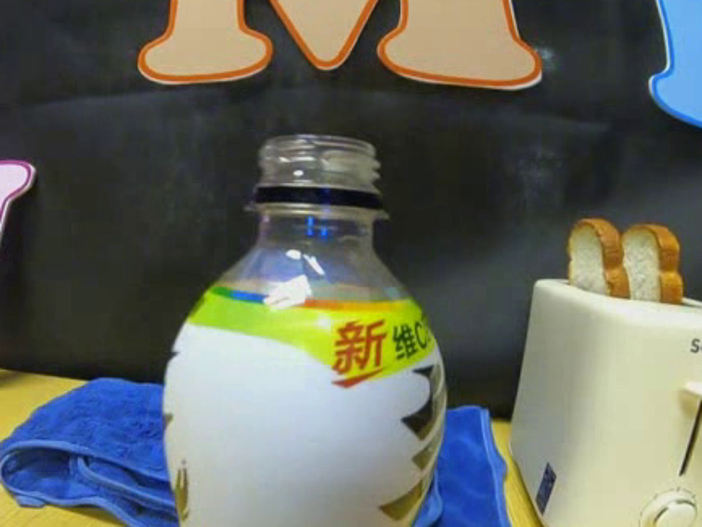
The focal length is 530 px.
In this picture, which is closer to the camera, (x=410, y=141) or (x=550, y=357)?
(x=550, y=357)

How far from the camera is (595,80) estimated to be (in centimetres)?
39.3

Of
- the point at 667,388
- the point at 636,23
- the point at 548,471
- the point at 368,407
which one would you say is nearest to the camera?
the point at 368,407

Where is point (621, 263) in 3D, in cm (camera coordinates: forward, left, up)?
(28.6, -16.4, 0.6)

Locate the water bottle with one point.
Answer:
(302, 456)

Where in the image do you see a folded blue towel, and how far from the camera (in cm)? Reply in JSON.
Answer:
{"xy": [102, 456], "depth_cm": 25.4}

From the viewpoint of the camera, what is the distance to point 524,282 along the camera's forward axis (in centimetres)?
42.6

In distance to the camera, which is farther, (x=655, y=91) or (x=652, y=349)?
(x=655, y=91)

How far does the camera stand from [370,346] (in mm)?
86

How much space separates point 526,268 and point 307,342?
14.75 inches

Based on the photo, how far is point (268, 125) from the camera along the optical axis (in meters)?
0.425

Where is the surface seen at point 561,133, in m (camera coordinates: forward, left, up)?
(0.403, -0.178, 0.127)

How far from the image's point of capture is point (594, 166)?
1.328 feet

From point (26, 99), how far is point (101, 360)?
0.327 metres

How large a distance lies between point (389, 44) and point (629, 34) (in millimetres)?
224

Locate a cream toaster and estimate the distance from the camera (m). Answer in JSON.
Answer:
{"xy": [639, 424], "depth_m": 0.211}

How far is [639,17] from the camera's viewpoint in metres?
0.378

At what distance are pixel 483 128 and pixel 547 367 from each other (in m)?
0.220

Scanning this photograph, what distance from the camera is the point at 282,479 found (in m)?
0.079

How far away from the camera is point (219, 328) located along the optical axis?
0.288 ft
